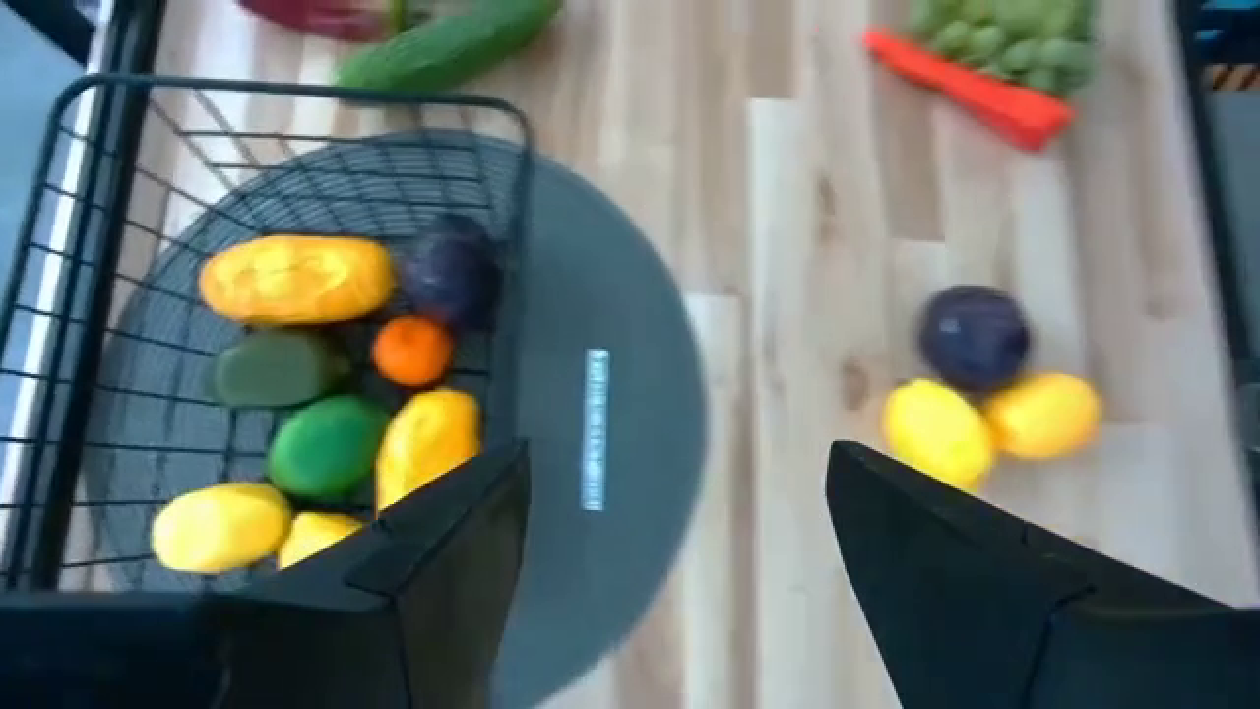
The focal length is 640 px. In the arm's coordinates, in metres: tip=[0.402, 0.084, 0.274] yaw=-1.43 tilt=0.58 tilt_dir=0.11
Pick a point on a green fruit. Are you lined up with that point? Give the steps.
Green fruit: at (325, 444)
Going straight down, the gripper lands at: (645, 497)
Error right in the image ~ -0.172 m
Error up in the image ~ 0.027 m
Image right, in the arm's axes = (cos(yaw), sin(yaw)) = (cos(-1.43), sin(-1.43)) = (0.140, -0.990)
Image up, in the arm's axes = (-sin(yaw), cos(yaw)) = (0.990, 0.140)
Move = error right * image right + error up * image up = -0.172 * (0.140, -0.990) + 0.027 * (0.990, 0.140) = (0.003, 0.174) m
Target = tip + move = (0.402, 0.084) + (0.003, 0.174) = (0.405, 0.258) m
Length of the move = sqrt(0.003**2 + 0.174**2) = 0.174 m
Lined up (within 0.02 m)? 0.174 >= 0.02, so no
